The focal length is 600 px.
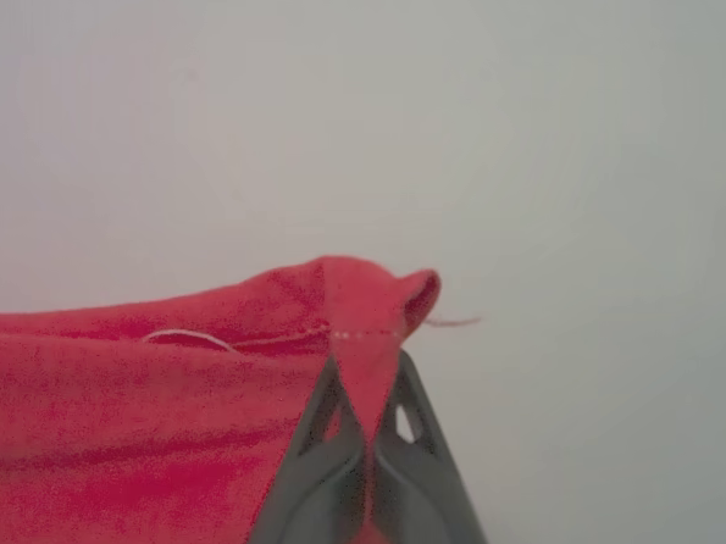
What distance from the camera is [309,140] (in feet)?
1.336

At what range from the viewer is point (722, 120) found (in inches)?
14.84

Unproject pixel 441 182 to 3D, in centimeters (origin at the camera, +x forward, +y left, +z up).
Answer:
(41.4, -5.4, 6.1)

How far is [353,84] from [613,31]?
16.5cm

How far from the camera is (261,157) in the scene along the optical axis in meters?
0.413

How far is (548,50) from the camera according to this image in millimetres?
371

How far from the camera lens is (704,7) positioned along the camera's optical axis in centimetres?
35.3

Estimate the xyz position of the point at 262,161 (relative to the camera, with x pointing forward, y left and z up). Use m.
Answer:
(0.414, 0.068, 0.076)

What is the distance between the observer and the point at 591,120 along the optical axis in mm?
383

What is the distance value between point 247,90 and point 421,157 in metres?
0.125

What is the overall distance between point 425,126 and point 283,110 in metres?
0.095

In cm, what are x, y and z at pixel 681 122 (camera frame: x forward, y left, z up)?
(37.7, -20.2, 9.4)

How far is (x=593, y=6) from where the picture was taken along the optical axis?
36.2cm

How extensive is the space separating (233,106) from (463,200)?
16.9 centimetres

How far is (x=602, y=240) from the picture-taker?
416 mm

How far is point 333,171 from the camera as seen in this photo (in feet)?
1.356
